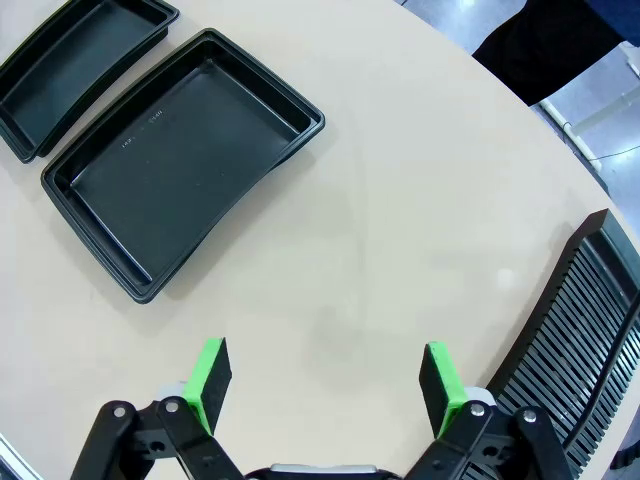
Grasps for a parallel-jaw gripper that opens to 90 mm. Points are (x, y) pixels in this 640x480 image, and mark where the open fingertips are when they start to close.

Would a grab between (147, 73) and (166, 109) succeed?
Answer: Yes

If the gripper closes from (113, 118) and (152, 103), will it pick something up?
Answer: No

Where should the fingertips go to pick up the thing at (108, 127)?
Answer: [[160, 55], [181, 106]]

